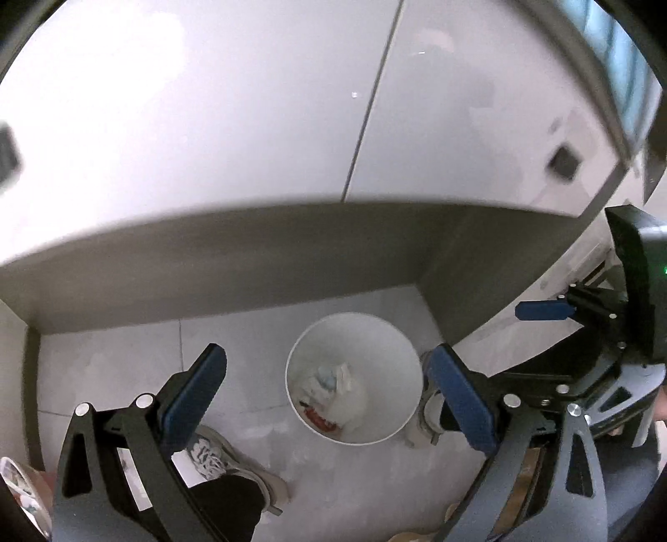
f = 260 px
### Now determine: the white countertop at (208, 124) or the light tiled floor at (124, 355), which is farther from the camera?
light tiled floor

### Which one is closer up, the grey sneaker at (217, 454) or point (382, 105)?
point (382, 105)

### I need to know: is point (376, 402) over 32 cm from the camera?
yes

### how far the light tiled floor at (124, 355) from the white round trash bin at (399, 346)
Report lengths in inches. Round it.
28

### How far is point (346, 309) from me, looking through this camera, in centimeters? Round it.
77

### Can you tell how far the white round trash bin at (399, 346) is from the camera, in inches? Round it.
18

